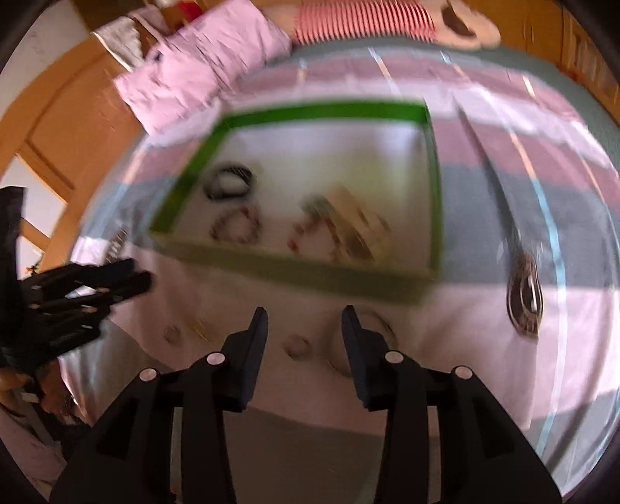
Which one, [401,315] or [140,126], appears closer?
[401,315]

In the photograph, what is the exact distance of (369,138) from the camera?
27.2cm

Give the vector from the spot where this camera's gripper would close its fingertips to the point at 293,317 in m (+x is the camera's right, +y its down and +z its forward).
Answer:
(-0.012, 0.021, 0.080)

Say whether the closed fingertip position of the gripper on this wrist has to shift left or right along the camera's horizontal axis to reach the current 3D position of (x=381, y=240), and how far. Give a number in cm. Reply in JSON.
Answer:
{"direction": "right", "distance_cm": 5.3}

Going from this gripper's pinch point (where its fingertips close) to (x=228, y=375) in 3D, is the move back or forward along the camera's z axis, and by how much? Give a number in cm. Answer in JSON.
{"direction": "back", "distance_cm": 5.8}

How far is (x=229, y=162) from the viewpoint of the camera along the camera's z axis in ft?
1.07

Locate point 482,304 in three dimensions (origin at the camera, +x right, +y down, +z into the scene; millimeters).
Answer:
(156, 45, 165)

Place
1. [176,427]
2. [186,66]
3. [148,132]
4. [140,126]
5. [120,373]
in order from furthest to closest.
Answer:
[140,126]
[148,132]
[186,66]
[120,373]
[176,427]

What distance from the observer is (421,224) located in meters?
0.22

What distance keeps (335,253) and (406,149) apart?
0.554 feet

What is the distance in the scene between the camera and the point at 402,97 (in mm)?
330

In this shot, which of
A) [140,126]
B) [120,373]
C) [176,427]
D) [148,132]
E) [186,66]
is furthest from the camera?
[140,126]

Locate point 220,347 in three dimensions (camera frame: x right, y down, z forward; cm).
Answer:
(-8.4, 9.4, 21.2)

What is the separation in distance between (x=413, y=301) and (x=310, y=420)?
0.13 metres

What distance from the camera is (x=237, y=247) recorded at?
171 mm

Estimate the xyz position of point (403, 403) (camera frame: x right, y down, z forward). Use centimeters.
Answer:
(2.8, 4.3, 5.4)

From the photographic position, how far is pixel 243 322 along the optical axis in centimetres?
21.9

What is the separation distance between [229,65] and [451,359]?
774 millimetres

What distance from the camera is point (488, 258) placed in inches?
7.09

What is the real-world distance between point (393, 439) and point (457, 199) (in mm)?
249

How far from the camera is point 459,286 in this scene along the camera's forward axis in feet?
0.59

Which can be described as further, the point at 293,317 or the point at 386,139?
the point at 386,139

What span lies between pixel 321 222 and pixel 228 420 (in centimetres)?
21.9

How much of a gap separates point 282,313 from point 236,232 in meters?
0.12

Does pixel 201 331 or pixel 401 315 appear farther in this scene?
pixel 201 331

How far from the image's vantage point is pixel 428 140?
0.629 ft

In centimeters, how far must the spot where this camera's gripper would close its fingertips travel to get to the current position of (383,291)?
6.9
